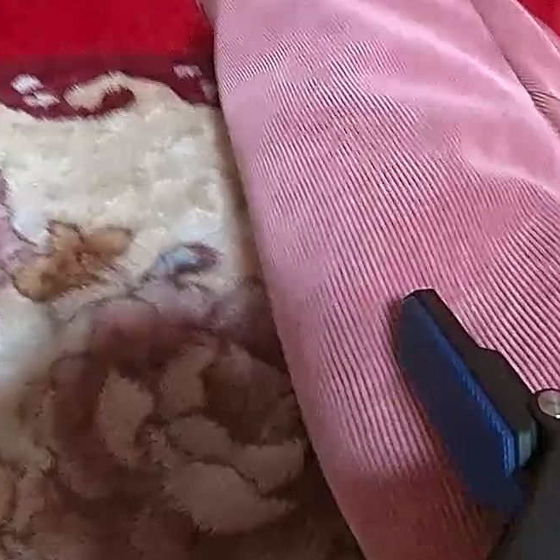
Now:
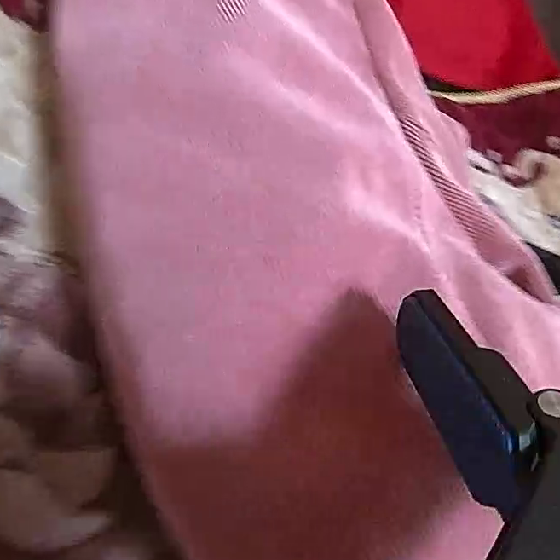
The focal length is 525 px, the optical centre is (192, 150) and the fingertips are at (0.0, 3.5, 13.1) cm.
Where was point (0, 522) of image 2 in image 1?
[191, 511]
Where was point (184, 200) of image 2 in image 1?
[327, 201]
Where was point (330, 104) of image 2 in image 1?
[447, 92]
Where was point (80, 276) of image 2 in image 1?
[265, 294]
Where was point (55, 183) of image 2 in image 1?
[244, 225]
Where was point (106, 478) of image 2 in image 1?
[297, 467]
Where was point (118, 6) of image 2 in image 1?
[258, 66]
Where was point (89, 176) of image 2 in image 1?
[256, 203]
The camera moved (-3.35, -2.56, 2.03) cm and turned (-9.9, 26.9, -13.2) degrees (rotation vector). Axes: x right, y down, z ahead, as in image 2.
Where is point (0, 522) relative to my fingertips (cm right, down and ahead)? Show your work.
In image 1: (191, 511)
Lens distortion: too large to triangulate
Depth ~ 11.3 cm
Right of the camera ~ -5.4 cm
Down from the camera ~ 10.5 cm
From the fingertips = (right, down, depth) - fingertips = (-5.4, 10.5, 11.3) - (0.0, 3.5, 13.1) = (-5.4, 7.0, -1.8) cm
Between the fingers? no
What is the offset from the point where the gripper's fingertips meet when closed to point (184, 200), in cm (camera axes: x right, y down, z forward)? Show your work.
In image 1: (327, 201)
Lens distortion: small
With the camera's turn undone = (327, 201) rotated by (9.9, -26.9, 13.2) degrees = (73, 110)
Parallax in x = 73 - 184 = -111 px
Pixels from centre = 73 - 192 = -119 px
Depth = (focal length * move right - pixels from centre * move ahead) / parallax = (525 * (-3.35) - (-119) * 2.03) / (-111) = (-1758.75 - (-241.57)) / (-111) = -1517.18 / (-111) = 13.7 cm
Right of the camera = (x - centre x) * depth / focal length = (184 - 192) * 13.7 / 525 = -0.2 cm
Down from the camera = (y - centre y) * depth / focal length = (200 - 150) * 13.7 / 525 = 1.3 cm
From the fingertips = (right, down, depth) - fingertips = (-0.2, 1.3, 13.7) - (0.0, 3.5, 13.1) = (-0.2, -2.2, 0.6) cm
Between the fingers? no
